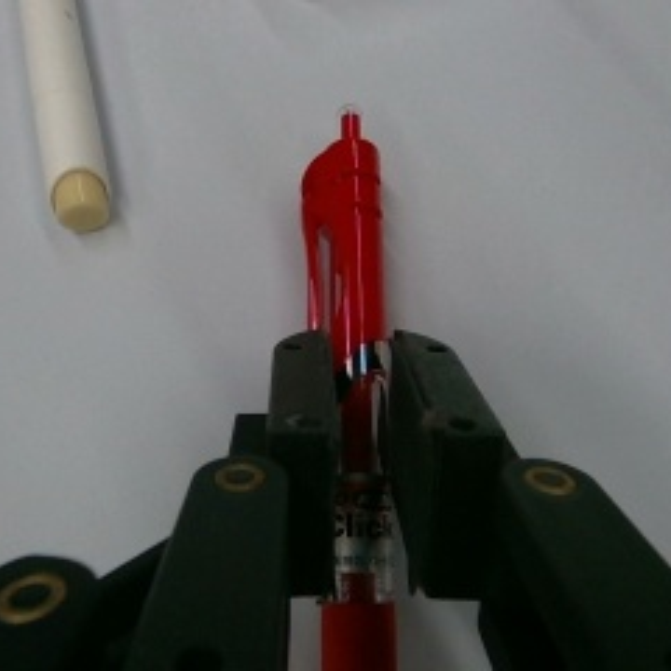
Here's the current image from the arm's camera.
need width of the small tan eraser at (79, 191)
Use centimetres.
1.0 centimetres

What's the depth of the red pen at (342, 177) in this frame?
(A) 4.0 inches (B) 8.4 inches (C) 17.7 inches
A

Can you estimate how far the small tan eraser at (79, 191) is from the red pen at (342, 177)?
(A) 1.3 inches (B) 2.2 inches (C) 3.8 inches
B

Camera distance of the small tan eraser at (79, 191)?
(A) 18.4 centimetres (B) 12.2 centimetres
B

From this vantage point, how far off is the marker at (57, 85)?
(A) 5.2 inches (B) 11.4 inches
A

